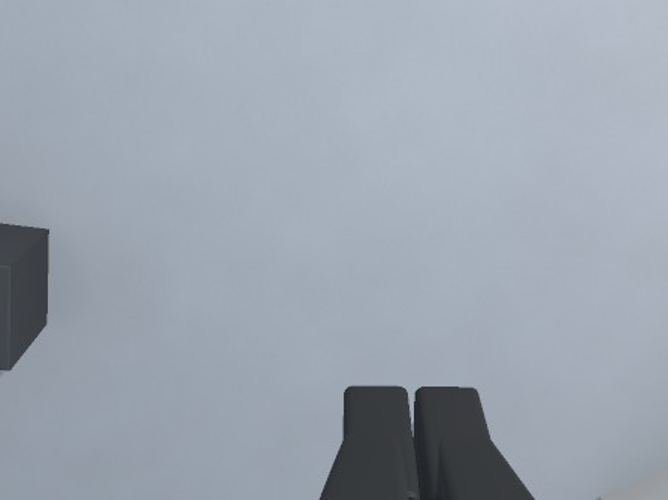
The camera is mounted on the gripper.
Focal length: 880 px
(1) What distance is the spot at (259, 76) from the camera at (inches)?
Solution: Estimated at 10.1 inches.
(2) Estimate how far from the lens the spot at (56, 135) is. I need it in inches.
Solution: I'd estimate 10.4 inches.
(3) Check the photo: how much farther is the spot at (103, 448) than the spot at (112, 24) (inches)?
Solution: by 2.0 inches
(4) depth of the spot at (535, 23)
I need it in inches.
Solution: It's 9.8 inches away.
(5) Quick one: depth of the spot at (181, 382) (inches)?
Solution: Somewhere near 11.5 inches.
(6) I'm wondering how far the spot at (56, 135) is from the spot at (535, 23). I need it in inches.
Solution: Roughly 5.7 inches.
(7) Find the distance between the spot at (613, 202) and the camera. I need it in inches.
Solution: Estimated at 10.5 inches.
